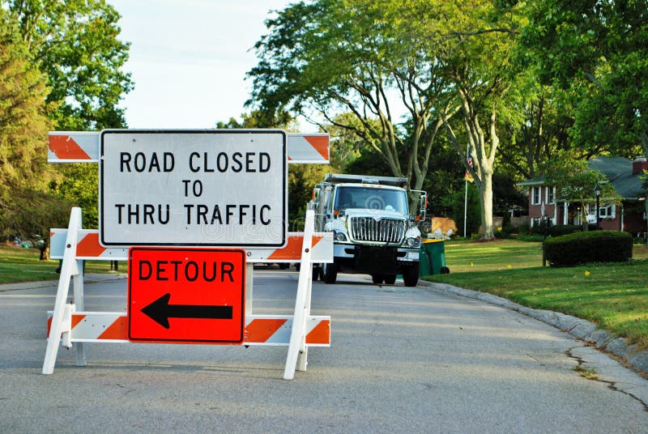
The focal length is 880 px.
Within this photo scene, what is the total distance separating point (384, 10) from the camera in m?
40.0

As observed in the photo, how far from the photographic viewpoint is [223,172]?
24.6 ft

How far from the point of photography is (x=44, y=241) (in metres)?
34.8

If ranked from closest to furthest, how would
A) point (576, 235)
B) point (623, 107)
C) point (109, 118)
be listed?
point (623, 107) → point (576, 235) → point (109, 118)

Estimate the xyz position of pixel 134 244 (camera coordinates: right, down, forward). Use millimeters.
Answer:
(-1623, 239, 7477)

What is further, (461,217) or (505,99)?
(461,217)

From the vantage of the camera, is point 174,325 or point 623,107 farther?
point 623,107

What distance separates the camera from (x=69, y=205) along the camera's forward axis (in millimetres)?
38312

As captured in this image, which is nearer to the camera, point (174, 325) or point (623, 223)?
point (174, 325)

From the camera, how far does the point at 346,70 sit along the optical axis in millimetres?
42406

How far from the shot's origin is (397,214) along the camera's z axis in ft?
79.8

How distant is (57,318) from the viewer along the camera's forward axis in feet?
24.2

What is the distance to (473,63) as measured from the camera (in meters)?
41.3

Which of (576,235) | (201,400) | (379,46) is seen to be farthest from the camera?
(379,46)

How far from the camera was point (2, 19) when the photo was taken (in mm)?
43906

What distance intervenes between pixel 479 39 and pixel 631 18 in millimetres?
15725

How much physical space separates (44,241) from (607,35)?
74.9ft

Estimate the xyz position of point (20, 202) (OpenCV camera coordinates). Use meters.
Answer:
(-12.90, -0.60, 37.22)

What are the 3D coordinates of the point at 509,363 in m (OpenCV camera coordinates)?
(1.89, 1.49, 8.93)

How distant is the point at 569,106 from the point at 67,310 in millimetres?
22852

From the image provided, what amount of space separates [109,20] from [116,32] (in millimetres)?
991

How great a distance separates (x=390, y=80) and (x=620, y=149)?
22148mm

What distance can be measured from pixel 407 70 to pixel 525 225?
27.9 meters
